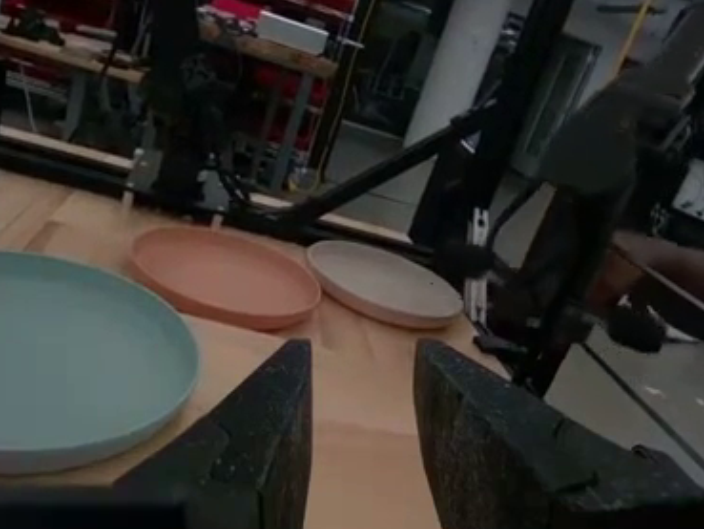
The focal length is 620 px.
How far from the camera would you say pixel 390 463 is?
0.363 meters

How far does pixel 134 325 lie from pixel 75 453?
0.492 ft

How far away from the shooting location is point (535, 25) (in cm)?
74.9

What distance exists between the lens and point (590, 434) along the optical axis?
0.070m

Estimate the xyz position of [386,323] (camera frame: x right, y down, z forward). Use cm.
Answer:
(3.5, 6.3, 66.5)

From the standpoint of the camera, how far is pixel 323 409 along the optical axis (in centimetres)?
38.7

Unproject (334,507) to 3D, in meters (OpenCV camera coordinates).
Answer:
(-0.009, 0.123, 0.314)

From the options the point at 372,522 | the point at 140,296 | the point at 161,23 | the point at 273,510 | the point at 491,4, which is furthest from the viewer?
the point at 491,4

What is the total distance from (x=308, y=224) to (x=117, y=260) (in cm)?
29.6

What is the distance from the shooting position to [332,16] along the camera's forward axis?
329.4 cm

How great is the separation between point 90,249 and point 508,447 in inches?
23.05

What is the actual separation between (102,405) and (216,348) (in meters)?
0.106

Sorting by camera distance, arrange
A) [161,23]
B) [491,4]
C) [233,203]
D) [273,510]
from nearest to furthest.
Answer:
[273,510] → [161,23] → [233,203] → [491,4]

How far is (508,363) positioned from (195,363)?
0.406 m

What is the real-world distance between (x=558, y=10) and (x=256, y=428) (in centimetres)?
78.5

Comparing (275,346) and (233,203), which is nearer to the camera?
(275,346)

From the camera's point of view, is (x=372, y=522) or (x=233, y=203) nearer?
(x=372, y=522)

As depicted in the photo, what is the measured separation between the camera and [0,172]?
27.51 inches

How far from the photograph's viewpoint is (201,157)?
734 mm

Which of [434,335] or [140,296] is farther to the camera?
[434,335]

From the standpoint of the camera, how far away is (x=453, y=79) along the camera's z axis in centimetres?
384.0

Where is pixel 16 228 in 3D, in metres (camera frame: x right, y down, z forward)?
(-0.324, -0.035, 0.575)

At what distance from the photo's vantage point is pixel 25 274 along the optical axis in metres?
0.381
